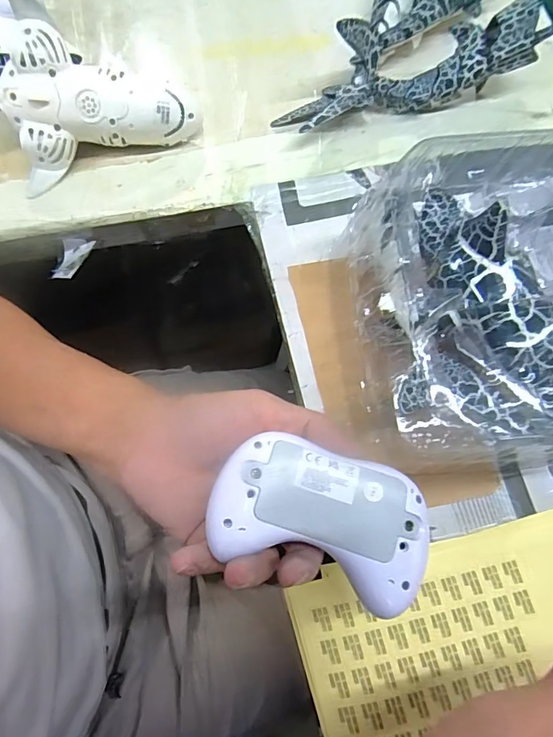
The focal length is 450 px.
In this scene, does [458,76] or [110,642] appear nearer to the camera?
[110,642]

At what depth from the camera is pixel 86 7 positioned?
18.35 inches

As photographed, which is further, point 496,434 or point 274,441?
point 496,434

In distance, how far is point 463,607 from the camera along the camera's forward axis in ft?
1.014

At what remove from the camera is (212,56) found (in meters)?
0.451

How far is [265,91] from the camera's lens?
17.10 inches

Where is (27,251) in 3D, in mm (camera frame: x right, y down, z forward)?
(-235, -105, 397)

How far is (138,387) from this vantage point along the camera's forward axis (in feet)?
0.909

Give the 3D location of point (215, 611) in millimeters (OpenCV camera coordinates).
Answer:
(-72, 267, 467)

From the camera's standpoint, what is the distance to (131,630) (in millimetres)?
387

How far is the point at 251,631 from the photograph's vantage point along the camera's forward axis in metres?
0.467

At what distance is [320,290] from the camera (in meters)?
0.383

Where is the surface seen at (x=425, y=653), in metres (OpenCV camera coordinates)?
(0.093, 0.189, 0.296)

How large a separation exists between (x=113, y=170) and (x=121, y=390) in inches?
8.94

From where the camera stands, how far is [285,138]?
42.4cm

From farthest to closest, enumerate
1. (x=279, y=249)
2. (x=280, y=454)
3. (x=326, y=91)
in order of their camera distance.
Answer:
(x=326, y=91)
(x=279, y=249)
(x=280, y=454)

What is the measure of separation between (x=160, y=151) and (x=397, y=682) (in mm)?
451

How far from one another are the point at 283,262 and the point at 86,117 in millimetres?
191

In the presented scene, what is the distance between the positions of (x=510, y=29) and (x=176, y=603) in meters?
0.579

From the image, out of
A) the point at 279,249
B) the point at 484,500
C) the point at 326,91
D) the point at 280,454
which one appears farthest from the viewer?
the point at 326,91

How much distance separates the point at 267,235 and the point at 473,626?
329mm

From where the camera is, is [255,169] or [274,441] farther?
[255,169]

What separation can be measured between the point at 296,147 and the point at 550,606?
409 mm
